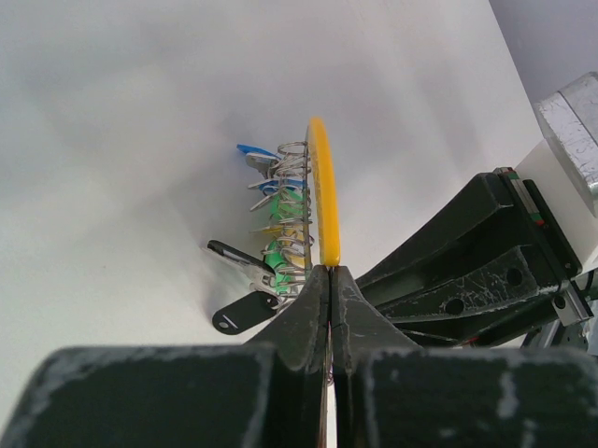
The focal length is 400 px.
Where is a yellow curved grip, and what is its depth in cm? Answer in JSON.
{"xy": [315, 133], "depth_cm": 17.3}
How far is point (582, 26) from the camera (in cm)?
57.4
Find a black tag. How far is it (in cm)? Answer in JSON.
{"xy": [249, 310], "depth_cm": 25.9}
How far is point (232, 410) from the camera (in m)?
0.031
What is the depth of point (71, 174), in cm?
22.3
